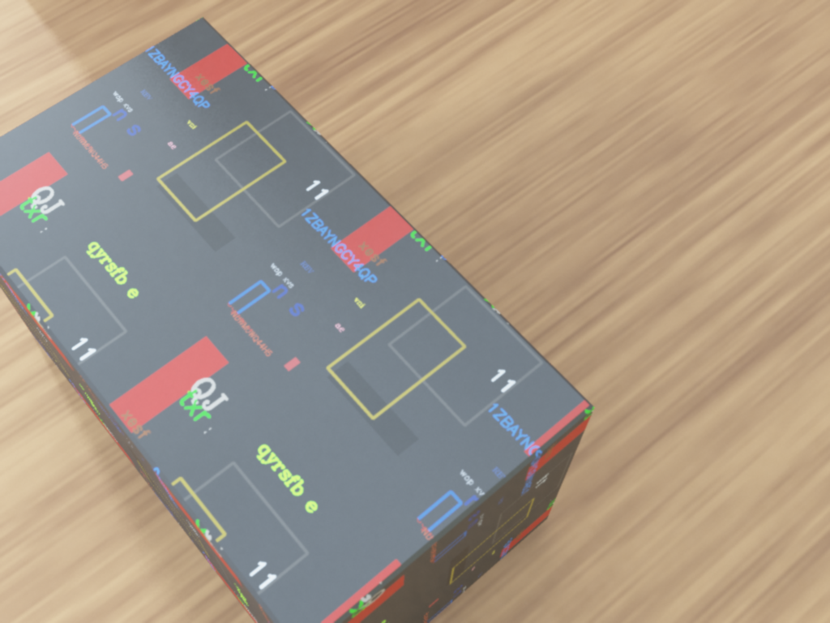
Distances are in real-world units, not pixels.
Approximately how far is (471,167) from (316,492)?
143 millimetres

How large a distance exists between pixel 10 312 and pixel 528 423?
15.6cm

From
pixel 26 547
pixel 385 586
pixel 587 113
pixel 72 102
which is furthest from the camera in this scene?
pixel 587 113

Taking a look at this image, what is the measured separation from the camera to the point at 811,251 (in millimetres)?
294

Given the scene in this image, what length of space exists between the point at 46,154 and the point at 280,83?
0.112 metres

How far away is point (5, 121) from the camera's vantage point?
311mm

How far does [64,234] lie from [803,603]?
7.25 inches

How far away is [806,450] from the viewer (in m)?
0.267

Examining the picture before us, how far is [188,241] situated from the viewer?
0.210m

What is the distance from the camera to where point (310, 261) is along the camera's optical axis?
20.8cm

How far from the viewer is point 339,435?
0.628 ft

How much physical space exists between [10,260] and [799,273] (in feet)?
0.661

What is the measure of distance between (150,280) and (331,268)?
1.37 inches

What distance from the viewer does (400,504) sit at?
0.186 meters

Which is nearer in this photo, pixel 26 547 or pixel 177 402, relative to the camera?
pixel 177 402

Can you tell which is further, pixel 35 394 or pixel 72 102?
pixel 35 394

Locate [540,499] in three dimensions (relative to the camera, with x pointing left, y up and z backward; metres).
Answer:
(-0.027, -0.040, -0.228)

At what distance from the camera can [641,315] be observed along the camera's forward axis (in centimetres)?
28.4

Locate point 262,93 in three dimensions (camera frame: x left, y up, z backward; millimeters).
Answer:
(32, 46, -227)

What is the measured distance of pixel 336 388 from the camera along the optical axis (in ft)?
0.642

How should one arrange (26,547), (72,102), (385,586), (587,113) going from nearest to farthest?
(385,586) < (72,102) < (26,547) < (587,113)

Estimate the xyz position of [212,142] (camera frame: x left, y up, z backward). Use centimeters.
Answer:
(4.2, 3.5, -22.1)
